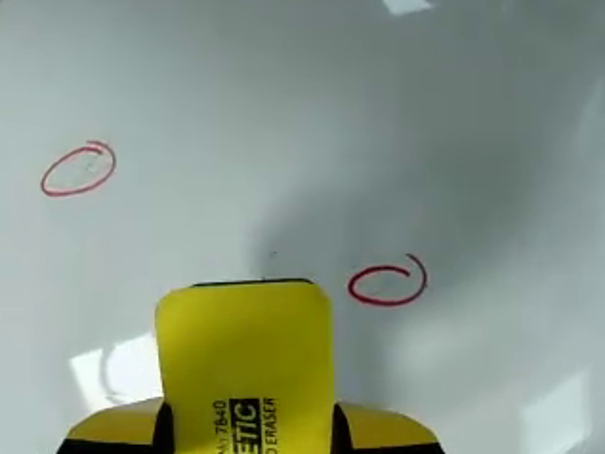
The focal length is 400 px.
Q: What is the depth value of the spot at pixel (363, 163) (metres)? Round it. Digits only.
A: 0.18
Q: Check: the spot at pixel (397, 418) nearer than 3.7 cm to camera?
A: Nope.
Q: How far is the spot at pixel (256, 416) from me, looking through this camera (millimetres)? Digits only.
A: 94
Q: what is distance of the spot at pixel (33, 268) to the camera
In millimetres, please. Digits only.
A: 170
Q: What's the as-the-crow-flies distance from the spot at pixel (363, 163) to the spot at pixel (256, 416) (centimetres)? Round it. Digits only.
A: 12
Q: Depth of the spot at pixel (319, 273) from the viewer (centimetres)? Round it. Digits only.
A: 18
